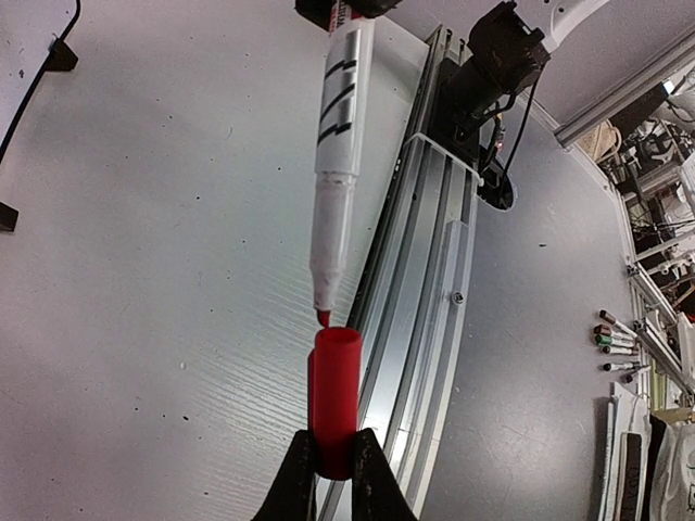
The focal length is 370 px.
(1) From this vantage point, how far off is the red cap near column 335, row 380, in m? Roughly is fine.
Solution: Roughly 0.08 meters from the viewpoint.
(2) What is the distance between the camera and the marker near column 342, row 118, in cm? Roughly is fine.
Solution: Its depth is about 7 centimeters.
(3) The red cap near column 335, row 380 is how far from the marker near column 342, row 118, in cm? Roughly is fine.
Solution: Estimated: 6 centimeters.
